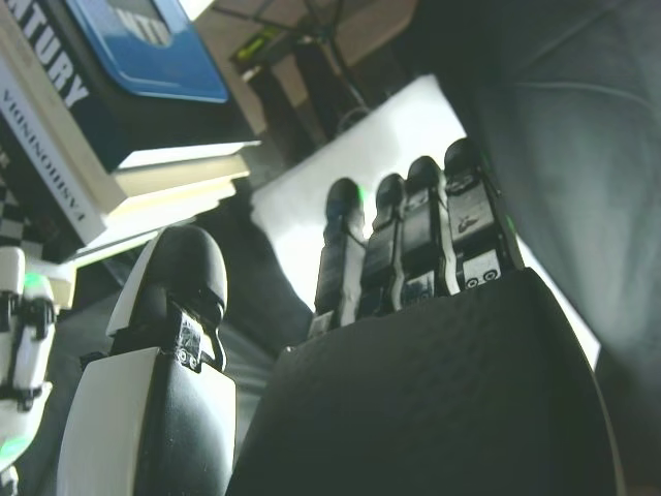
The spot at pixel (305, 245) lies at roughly 101cm from the camera.
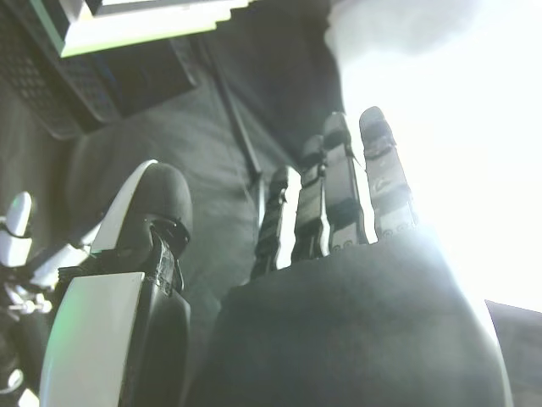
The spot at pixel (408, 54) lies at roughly 67cm from the camera.
